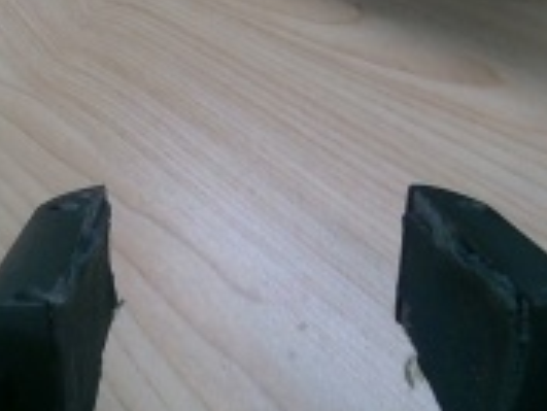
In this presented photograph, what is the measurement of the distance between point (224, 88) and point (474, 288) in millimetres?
150

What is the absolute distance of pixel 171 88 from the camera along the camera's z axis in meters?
0.223

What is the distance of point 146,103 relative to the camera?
221 millimetres

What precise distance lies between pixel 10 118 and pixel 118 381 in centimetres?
11.1

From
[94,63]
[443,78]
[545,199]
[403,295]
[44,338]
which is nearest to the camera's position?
[44,338]

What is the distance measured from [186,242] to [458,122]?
83 mm

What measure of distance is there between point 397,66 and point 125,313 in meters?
0.110

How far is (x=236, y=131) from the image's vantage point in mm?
207

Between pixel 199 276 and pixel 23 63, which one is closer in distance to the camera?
pixel 199 276

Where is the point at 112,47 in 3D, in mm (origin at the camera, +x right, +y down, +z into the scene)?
(-59, -58, 241)

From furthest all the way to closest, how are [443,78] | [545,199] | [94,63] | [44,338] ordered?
[94,63], [443,78], [545,199], [44,338]

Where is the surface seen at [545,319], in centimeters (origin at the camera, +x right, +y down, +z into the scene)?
(2.8, 1.2, 7.3)

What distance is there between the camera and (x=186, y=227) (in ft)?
0.626

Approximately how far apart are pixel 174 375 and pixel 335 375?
0.130ft

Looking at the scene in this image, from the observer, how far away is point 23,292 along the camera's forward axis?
7.1 centimetres

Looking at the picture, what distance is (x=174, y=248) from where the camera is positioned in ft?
0.615

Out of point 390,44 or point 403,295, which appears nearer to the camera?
point 403,295

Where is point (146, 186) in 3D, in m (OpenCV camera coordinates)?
(-0.039, -0.006, 0.201)

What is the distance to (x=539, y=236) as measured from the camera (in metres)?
0.171

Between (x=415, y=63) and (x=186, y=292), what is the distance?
99 millimetres

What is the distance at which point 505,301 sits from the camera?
0.246ft

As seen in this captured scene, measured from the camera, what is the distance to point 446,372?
9.0cm

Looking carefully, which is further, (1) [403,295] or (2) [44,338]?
(1) [403,295]
